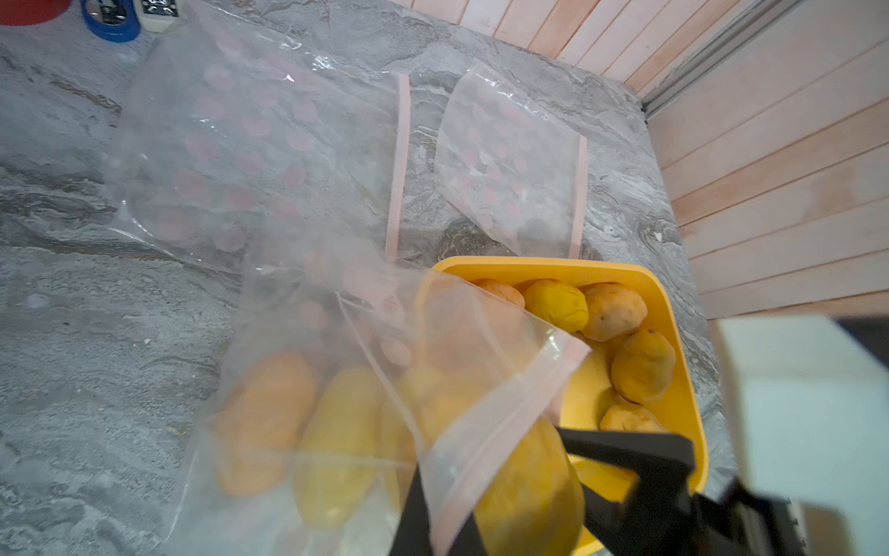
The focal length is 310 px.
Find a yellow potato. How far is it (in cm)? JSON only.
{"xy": [618, 311], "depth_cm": 37.0}
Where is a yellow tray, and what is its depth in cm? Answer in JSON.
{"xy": [591, 394], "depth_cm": 38.9}
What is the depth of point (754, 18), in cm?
51.4
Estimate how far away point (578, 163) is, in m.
0.494
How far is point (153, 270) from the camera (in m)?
0.248
